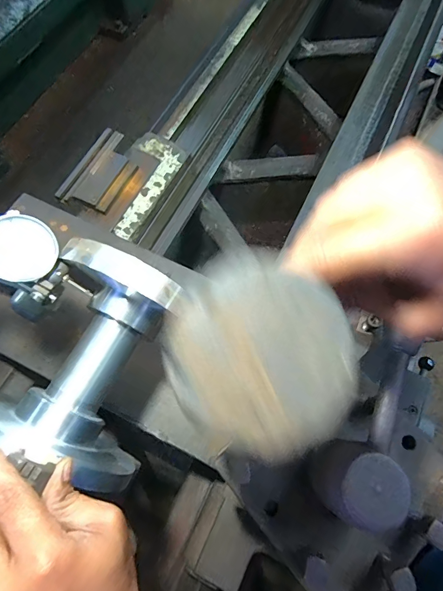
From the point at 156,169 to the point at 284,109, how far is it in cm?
48.1

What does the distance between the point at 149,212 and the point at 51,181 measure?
1.541 meters

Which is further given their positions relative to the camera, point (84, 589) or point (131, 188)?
point (131, 188)

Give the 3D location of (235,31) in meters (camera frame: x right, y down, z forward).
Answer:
(0.042, -0.793, 1.049)

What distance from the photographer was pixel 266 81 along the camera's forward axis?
2.714 feet

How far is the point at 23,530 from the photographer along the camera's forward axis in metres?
0.205

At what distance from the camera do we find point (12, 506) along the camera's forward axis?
211 mm

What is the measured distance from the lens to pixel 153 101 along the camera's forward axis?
7.292ft

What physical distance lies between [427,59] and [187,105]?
36.30 inches

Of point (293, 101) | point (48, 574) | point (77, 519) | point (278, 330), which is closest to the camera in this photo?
point (278, 330)

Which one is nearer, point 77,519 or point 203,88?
point 77,519

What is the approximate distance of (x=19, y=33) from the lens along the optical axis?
5.564ft

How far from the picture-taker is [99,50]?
199.8cm

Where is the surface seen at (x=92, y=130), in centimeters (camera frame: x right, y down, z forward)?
(-73.3, -94.8, 205.9)

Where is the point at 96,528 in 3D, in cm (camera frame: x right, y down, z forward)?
(-7.6, 14.3, 23.0)

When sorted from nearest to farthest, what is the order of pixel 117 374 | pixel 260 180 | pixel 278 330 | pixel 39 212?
pixel 278 330, pixel 117 374, pixel 39 212, pixel 260 180

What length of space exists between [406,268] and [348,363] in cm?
4.9

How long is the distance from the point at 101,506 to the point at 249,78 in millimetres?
861

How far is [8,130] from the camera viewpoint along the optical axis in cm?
172.6

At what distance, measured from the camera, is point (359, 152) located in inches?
28.49

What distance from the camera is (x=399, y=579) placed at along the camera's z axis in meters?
0.225

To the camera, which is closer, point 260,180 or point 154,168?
point 154,168

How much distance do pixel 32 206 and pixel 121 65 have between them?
1974mm
